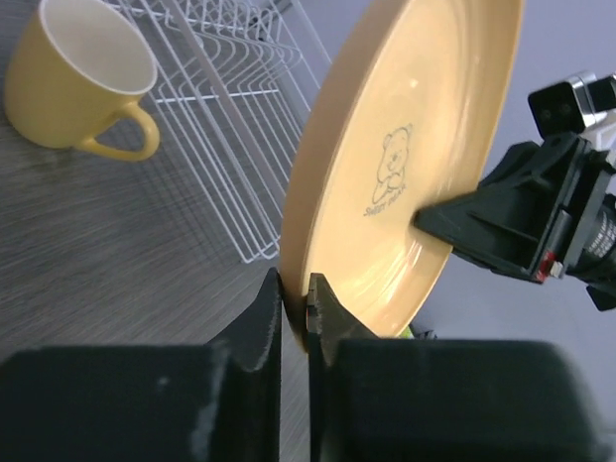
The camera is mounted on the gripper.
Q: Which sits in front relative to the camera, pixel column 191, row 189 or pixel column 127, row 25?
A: Pixel column 127, row 25.
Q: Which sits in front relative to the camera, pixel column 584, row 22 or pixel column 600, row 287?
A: Pixel column 600, row 287.
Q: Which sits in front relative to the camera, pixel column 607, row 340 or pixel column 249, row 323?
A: Pixel column 249, row 323.
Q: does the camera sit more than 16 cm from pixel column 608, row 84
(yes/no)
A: Yes.
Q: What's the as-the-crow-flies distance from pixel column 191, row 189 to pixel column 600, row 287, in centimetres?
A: 38.3 cm.
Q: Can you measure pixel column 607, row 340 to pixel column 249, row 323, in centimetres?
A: 82.6 cm.
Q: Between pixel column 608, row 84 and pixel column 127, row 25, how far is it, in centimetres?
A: 35.1 cm.
